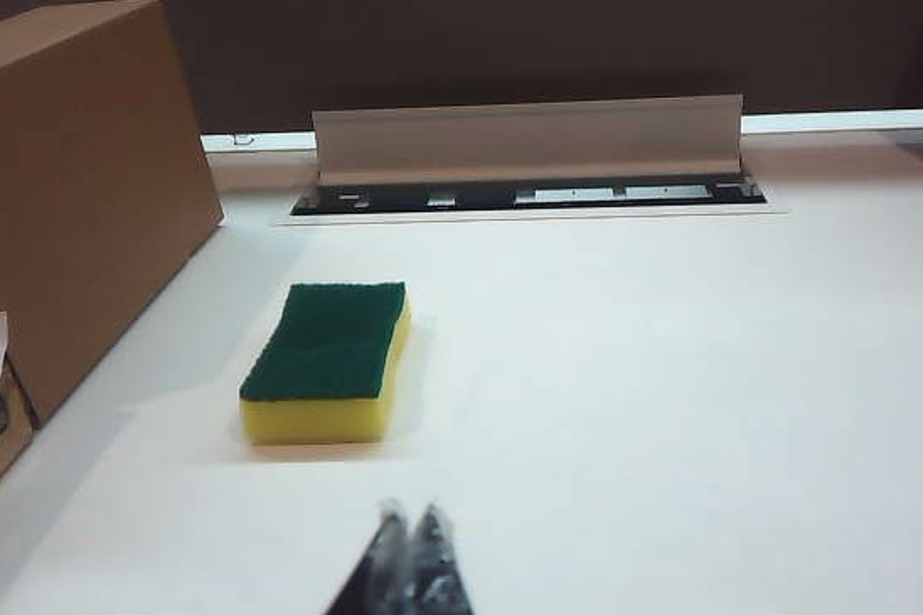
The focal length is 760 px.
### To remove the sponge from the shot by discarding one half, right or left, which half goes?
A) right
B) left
B

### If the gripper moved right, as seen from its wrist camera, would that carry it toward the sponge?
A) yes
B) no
B

